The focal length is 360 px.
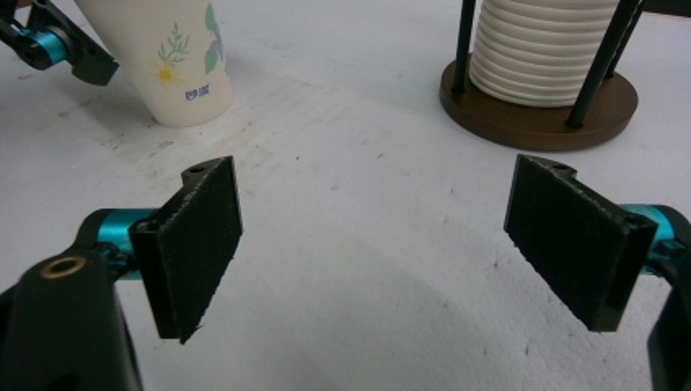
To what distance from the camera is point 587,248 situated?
0.075 metres

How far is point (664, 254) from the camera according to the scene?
2.71 inches

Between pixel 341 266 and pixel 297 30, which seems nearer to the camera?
pixel 341 266

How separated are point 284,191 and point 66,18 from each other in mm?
137

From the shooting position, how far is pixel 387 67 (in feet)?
0.846

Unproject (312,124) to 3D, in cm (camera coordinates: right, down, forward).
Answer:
(-2.0, -4.2, 21.4)

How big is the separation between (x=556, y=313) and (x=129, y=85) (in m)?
0.306

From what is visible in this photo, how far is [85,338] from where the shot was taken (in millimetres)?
48

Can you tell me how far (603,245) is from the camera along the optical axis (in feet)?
0.231

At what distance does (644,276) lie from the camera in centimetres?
12.4

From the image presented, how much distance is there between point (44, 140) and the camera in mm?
223

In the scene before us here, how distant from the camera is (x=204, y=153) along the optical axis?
201 millimetres

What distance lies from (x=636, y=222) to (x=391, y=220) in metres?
0.098

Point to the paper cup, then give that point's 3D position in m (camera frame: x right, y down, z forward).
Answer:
[175, 61], at (-0.092, -0.073, 0.192)

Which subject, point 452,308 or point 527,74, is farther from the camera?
point 527,74

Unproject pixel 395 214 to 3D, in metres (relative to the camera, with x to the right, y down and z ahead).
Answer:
(0.023, 0.009, 0.160)

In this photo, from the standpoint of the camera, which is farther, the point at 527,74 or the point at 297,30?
the point at 297,30

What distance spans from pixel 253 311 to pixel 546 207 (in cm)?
10.3
